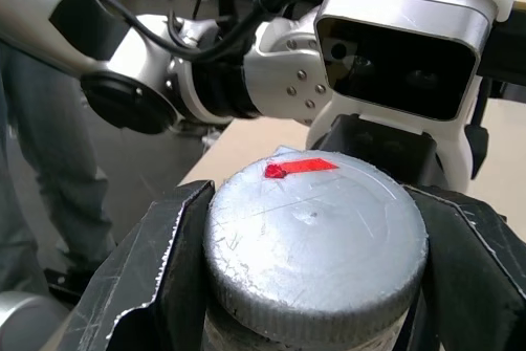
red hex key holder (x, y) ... no red hex key holder visible
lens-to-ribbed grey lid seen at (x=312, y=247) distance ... 0.077 m
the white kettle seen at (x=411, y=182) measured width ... not in frame
